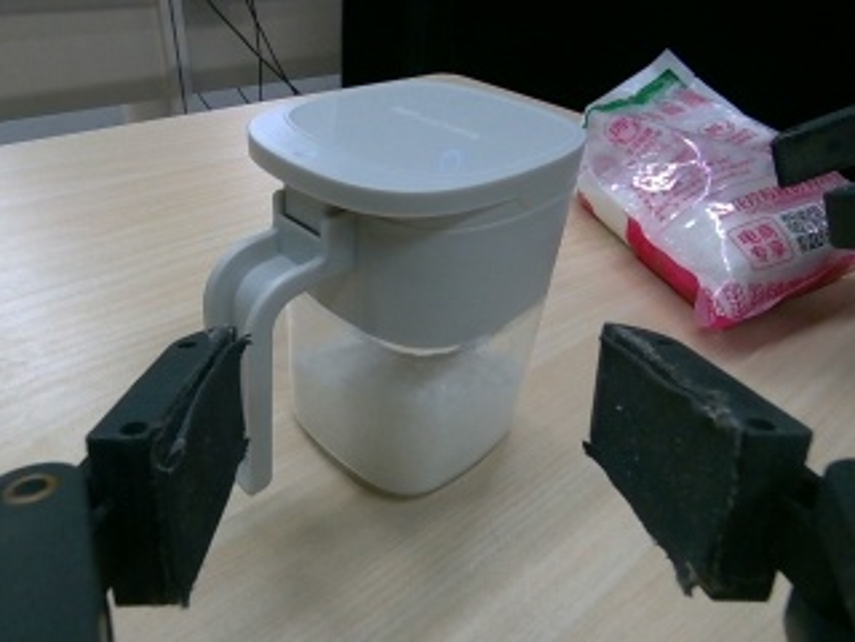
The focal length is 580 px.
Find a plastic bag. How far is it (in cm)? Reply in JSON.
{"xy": [679, 185], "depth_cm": 30.8}
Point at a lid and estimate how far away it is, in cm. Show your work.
Position in the image: (418, 145)
Opposite edges: (249, 147), (581, 147)
Size in the image = 581 - 249 = 332 px
True size ≈ 8.4 cm
Depth = focal length · true size / size in the image = 580 · 8.4 / 332 = 14.7 cm
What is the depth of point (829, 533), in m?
0.06
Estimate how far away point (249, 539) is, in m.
0.18
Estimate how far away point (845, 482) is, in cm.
6.2
